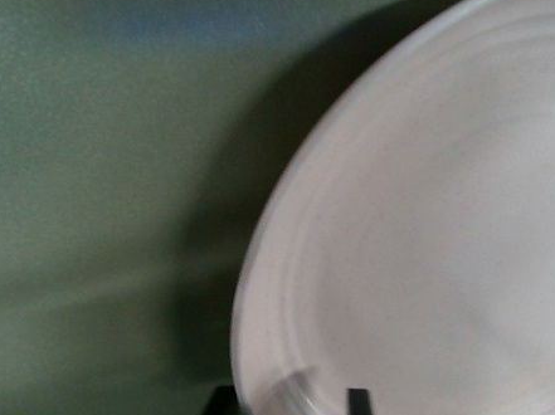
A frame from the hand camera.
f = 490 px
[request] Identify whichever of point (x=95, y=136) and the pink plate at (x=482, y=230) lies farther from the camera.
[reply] the pink plate at (x=482, y=230)
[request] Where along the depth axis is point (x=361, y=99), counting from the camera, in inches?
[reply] 4.5 in
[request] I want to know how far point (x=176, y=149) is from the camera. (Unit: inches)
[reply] 4.9 in
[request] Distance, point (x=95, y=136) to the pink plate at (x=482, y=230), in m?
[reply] 0.116 m
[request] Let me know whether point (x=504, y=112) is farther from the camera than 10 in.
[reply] no
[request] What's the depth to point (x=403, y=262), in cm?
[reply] 15.0 cm
